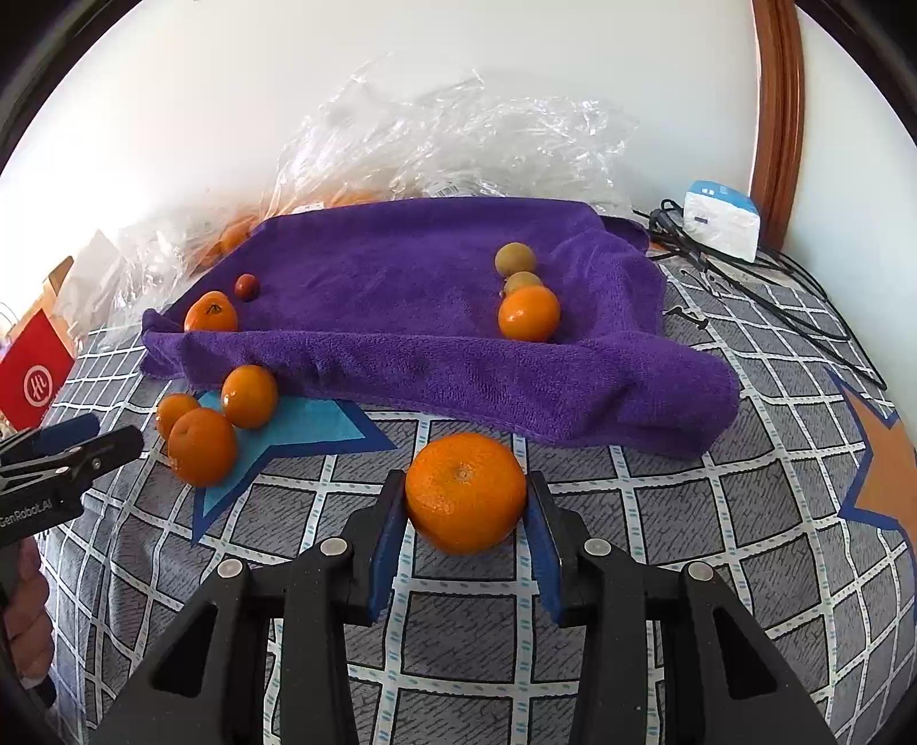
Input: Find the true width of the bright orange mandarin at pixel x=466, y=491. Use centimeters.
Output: 3.8
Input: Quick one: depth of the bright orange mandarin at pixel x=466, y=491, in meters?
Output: 0.100
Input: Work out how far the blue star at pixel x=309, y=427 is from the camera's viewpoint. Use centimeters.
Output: 16.6
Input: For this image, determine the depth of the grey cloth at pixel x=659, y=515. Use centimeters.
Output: 11.8
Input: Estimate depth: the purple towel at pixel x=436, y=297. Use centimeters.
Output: 22.5
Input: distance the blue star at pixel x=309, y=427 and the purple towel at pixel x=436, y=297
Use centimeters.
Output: 11.5
